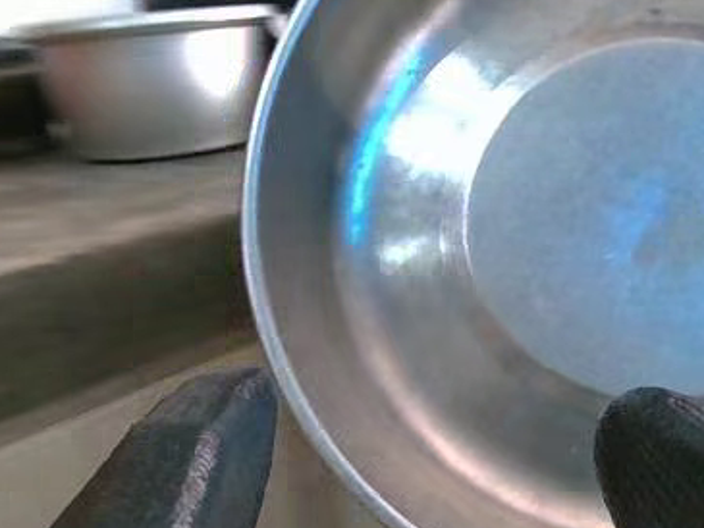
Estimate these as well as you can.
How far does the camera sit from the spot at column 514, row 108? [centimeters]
Approximately 19.9 cm

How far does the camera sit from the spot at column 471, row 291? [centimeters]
Approximately 19.7 cm

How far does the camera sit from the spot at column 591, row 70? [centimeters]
Approximately 19.3 cm

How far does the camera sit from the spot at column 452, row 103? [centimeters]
Approximately 20.2 cm

